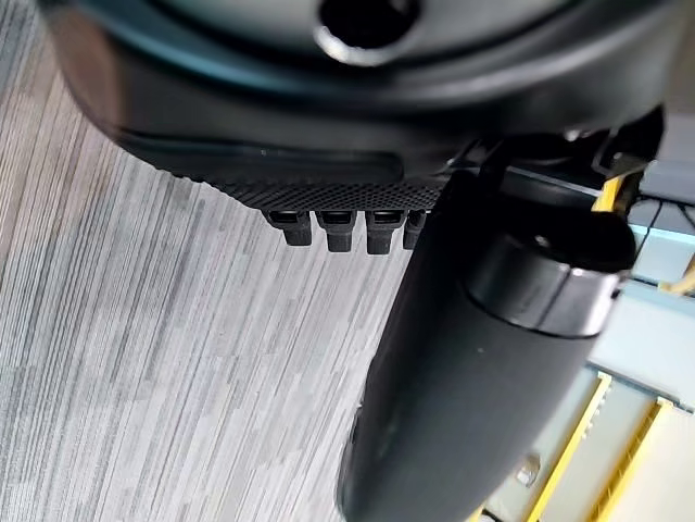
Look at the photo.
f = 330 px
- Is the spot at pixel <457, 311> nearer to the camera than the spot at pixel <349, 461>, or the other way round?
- the spot at pixel <457, 311>
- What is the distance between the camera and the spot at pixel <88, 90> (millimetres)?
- 48 mm
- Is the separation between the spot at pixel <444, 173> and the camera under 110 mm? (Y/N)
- Y
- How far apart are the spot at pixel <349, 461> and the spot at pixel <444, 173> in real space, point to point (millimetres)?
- 62 mm
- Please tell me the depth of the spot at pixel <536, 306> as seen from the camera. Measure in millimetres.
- 47 mm
